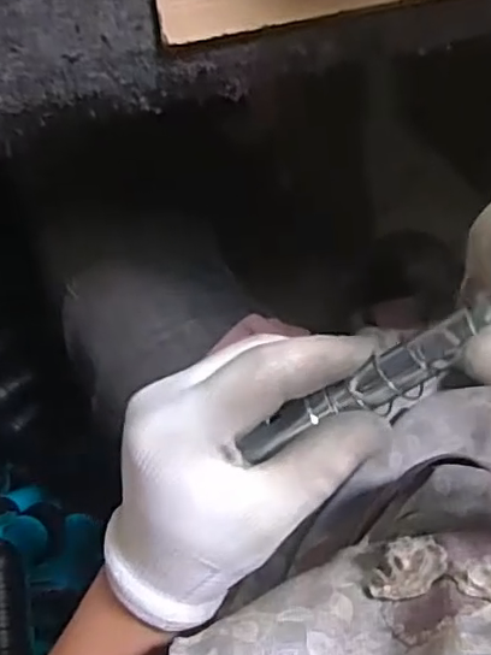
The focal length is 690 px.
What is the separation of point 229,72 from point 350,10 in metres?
0.06

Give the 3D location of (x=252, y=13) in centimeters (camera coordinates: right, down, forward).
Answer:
(0.5, -12.1, 30.9)

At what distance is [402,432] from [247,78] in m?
0.24

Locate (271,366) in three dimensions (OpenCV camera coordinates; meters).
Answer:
(0.010, 0.015, 0.241)

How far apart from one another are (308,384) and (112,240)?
0.922ft

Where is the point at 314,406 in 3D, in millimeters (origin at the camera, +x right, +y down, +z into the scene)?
(27, 31, 261)

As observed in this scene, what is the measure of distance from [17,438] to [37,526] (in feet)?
0.58

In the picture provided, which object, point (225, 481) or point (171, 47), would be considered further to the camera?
point (171, 47)

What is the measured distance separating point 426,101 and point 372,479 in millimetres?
538

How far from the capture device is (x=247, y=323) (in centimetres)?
49.5

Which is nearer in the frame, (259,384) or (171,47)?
(259,384)

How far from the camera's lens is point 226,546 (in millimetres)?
249

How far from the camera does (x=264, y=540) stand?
9.79 inches

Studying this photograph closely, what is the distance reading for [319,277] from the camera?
0.84 metres

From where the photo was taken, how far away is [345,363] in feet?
0.83

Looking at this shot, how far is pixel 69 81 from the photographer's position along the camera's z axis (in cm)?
32.9

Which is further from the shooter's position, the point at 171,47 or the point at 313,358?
the point at 171,47

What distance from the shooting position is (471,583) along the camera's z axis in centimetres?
23.3

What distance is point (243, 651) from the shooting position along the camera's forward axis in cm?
23.5

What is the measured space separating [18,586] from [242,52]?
0.34 metres

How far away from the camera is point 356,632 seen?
0.24 meters
